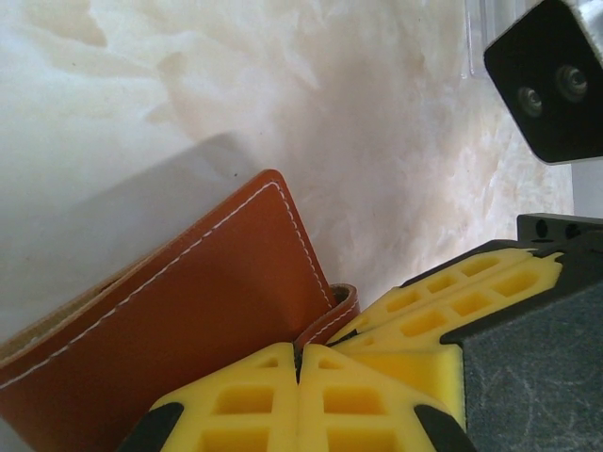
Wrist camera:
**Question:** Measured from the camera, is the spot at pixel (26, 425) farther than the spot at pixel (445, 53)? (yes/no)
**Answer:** No.

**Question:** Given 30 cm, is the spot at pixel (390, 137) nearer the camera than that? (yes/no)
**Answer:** Yes.

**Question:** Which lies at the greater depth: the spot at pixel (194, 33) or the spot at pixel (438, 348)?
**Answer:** spot at pixel (194, 33)

